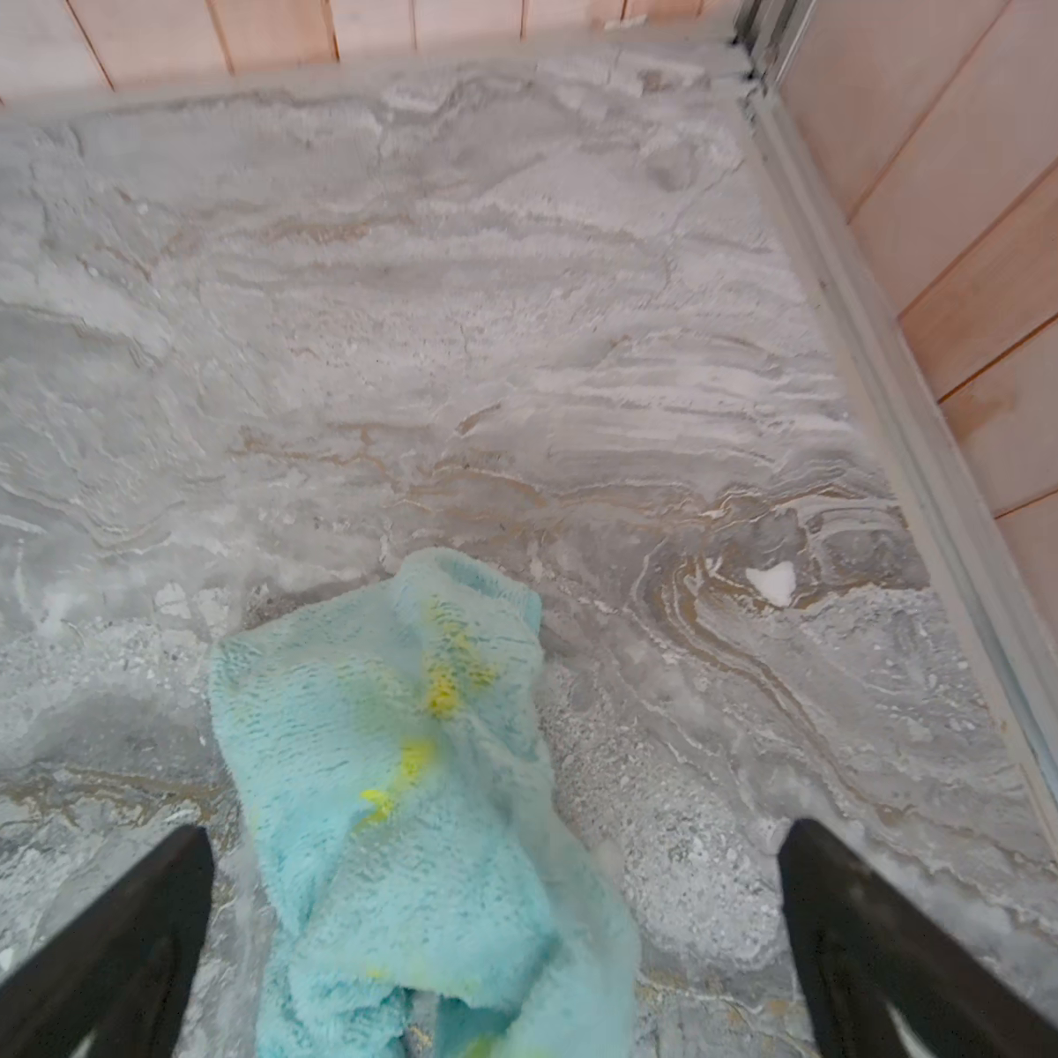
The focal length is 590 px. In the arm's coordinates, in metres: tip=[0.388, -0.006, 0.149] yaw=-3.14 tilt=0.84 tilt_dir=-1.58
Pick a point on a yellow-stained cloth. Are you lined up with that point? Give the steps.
Yellow-stained cloth: pixel (421, 807)
Where the gripper would land if it went straight down: (515, 825)
Offset right in the picture: about -0.026 m
Offset up in the picture: about 0.004 m
Picture right, in the arm's axes = (cos(yaw), sin(yaw)) = (cos(-3.14), sin(-3.14)) = (-1.000, -0.002)
Picture up, in the arm's axes = (-sin(yaw), cos(yaw)) = (0.002, -1.000)
Move = offset right * picture right + offset up * picture up = -0.026 * (-1.000, -0.002) + 0.004 * (0.002, -1.000) = (0.026, -0.004) m
New position = tip + move = (0.388, -0.006) + (0.026, -0.004) = (0.414, -0.010) m
Length of the move = sqrt(0.026^2 + (-0.004)^2) = 0.026 m
Lined up (within 0.02 m)? 0.026 >= 0.02, so no
